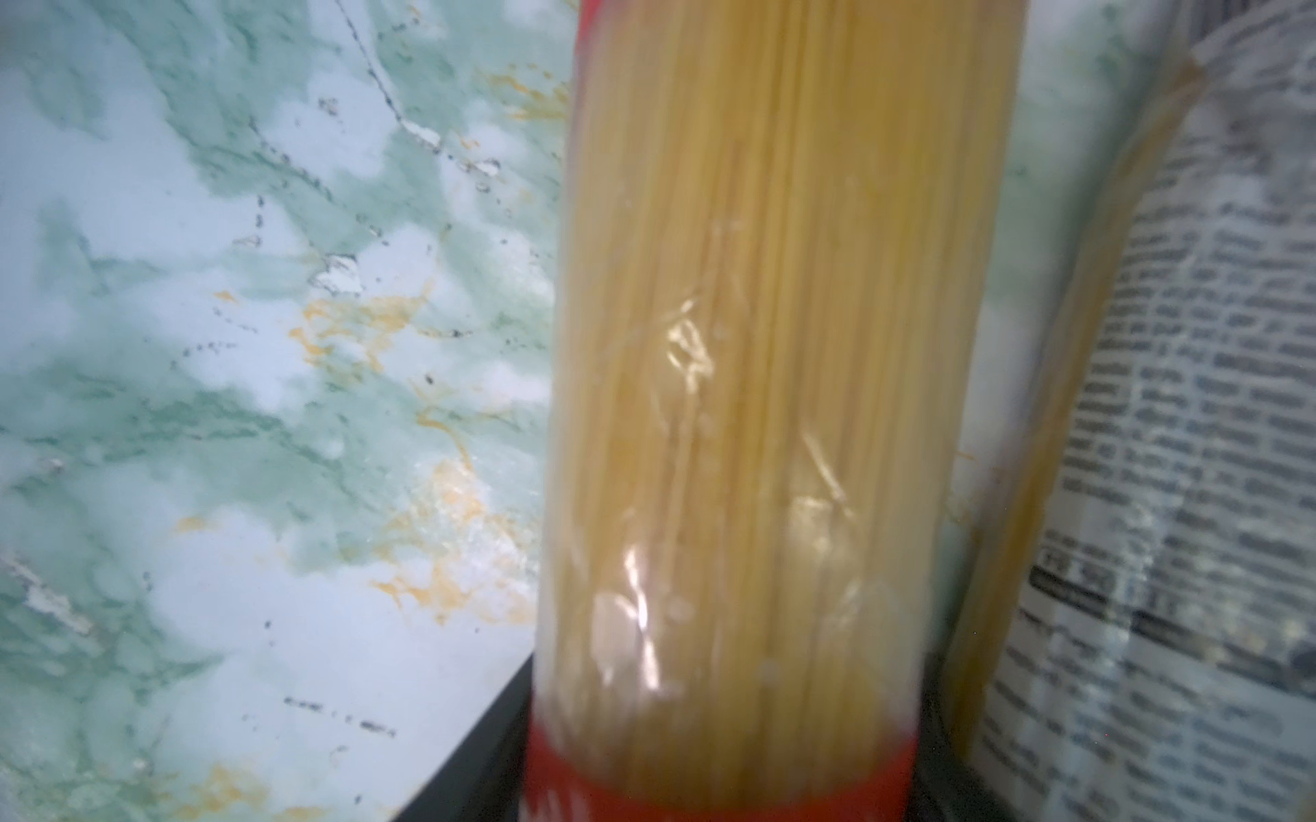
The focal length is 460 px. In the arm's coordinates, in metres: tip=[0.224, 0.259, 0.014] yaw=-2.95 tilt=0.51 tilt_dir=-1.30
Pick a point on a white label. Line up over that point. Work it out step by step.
White label: pixel (1149, 714)
Spot straight below the gripper: (686, 650)
Error right in the picture ≈ 0.070 m
Error up in the picture ≈ 0.006 m (measured in the arm's xy plane; from this camera angle, the point appears below the landing spot)
Picture right, in the arm's axes = (cos(yaw), sin(yaw)) = (cos(-2.95), sin(-2.95)) = (-0.982, -0.190)
Picture up, in the arm's axes = (-sin(yaw), cos(yaw)) = (0.190, -0.982)
Move = error right · picture right + error up · picture up = 0.070 · (-0.982, -0.190) + 0.006 · (0.190, -0.982) = (-0.068, -0.019) m
Target = tip + move = (0.224, 0.259) + (-0.068, -0.019) = (0.156, 0.240) m
Distance to move = √((-0.068)² + (-0.019)²) = 0.071 m
Lined up before moving (within 0.02 m)? 0.071 ≥ 0.02, so no
